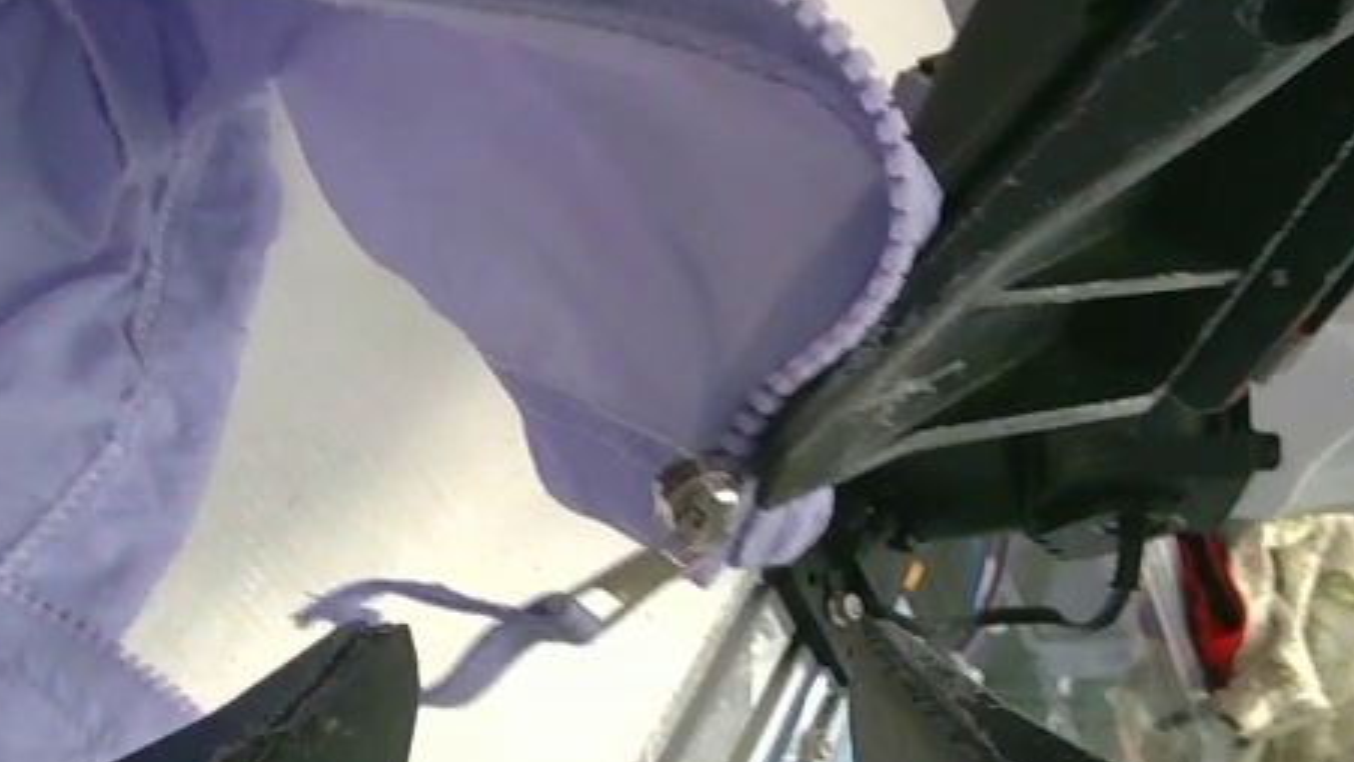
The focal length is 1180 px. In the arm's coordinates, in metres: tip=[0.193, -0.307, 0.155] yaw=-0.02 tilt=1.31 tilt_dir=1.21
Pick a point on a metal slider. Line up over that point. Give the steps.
Metal slider: pixel (701, 505)
Spot straight below the gripper: (112, 705)
Error right in the picture ≈ 0.001 m
Error up in the picture ≈ 0.017 m
Picture right, in the arm's axes = (cos(yaw), sin(yaw)) = (cos(-0.02), sin(-0.02)) = (1.000, -0.020)
Picture up, in the arm's axes = (-sin(yaw), cos(yaw)) = (0.020, 1.000)
Move = error right * picture right + error up * picture up = 0.001 * (1.000, -0.020) + 0.017 * (0.020, 1.000) = (0.001, 0.017) m
Goal = tip + move = (0.193, -0.307) + (0.001, 0.017) = (0.194, -0.290) m
Distance to move = sqrt(0.001^2 + 0.017^2) = 0.017 m
Lined up before the move (within 0.02 m)? 0.017 < 0.02, so yes
